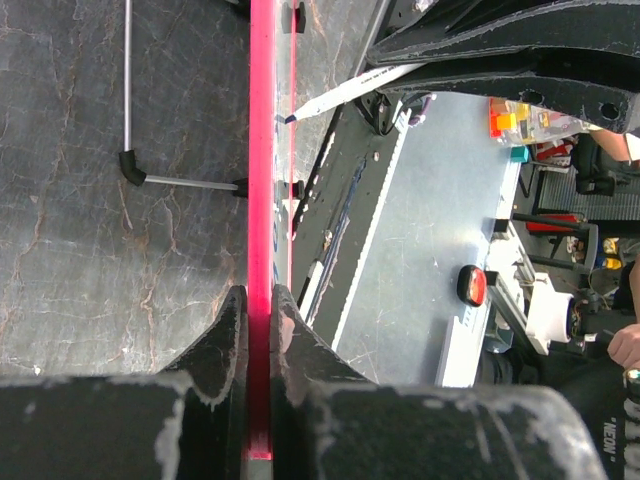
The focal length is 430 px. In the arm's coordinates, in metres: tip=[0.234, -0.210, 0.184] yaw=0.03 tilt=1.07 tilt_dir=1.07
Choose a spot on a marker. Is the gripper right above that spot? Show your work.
Marker: at (363, 84)
Going straight down, the gripper lands at: (76, 266)
Gap right in the picture ≈ 0.095 m
Gap up in the picture ≈ 0.100 m
Picture right, in the arm's axes = (cos(yaw), sin(yaw)) = (cos(0.03), sin(0.03)) = (1.000, 0.030)
Picture up, in the arm's axes = (-sin(yaw), cos(yaw)) = (-0.030, 1.000)
Move = gap right × picture right + gap up × picture up = 0.095 × (1.000, 0.030) + 0.100 × (-0.030, 1.000) = (0.092, 0.103) m
Goal = tip + move = (0.234, -0.210) + (0.092, 0.103) = (0.326, -0.107) m
Length of the move = √(0.092² + 0.103²) = 0.138 m
Lined up (within 0.02 m)? 0.138 ≥ 0.02, so no
